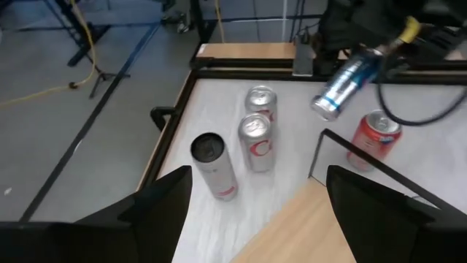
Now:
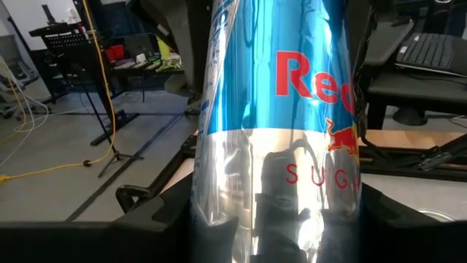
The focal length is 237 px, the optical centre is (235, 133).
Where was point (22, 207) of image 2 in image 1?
[25, 133]
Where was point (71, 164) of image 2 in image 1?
[56, 88]
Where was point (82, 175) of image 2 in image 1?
[73, 98]
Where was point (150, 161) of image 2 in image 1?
[137, 78]
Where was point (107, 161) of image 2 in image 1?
[94, 82]
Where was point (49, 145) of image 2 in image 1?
[21, 69]
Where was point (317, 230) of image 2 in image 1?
moved
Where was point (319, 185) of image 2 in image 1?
moved
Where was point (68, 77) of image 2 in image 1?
out of view
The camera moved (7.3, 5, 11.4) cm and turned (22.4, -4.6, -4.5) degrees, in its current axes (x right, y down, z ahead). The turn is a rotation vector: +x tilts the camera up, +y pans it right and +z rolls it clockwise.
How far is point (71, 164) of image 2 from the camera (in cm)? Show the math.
In image 1: (56, 88)
Lens distortion: small
Corrected for the turn = (56, 88) rotated by (-22.4, 4.6, 4.5) degrees = (86, 169)
Disparity in x = 86 - 71 = 15 px
Pixels from centre = 86 - 235 = -149 px
Depth = (focal length * move right - pixels from centre * move ahead) / disparity = (237 * 7.3 - (-149) * 11.4) / 15 = (1730.1 - (-1698.6)) / 15 = 3428.7 / 15 = 228.6 cm
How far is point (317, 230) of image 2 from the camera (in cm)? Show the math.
In image 1: it moved, so can't triangulate
Depth by eye ~ 5.2 cm
